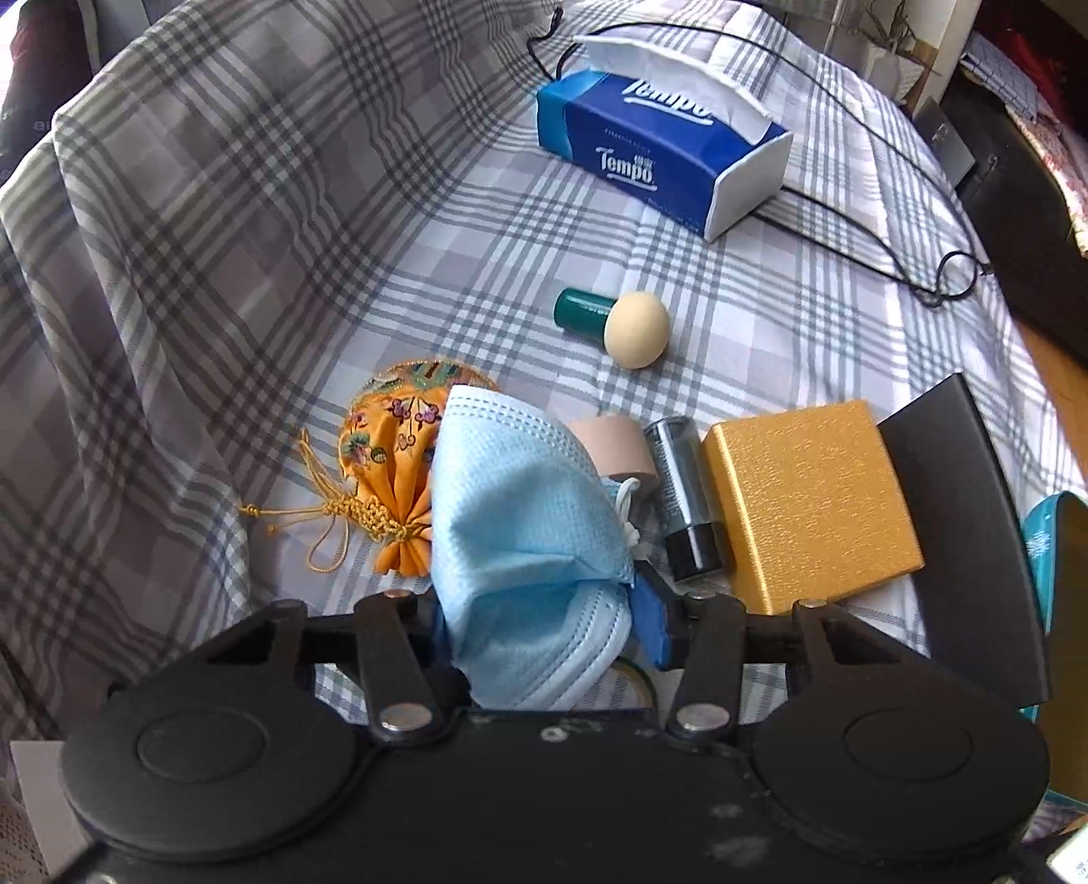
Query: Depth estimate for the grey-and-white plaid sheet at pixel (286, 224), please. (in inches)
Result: ~8.7 inches.
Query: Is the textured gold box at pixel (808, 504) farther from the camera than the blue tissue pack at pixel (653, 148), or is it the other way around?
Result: The blue tissue pack.
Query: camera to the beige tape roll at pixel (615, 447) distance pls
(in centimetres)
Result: ~19.3 centimetres.
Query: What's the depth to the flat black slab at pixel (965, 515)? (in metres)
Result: ~0.180 metres.
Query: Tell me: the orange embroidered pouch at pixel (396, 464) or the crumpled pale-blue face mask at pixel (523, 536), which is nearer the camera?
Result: The crumpled pale-blue face mask.
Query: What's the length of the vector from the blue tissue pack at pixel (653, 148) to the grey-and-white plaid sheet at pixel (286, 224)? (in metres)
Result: ~0.219 metres.
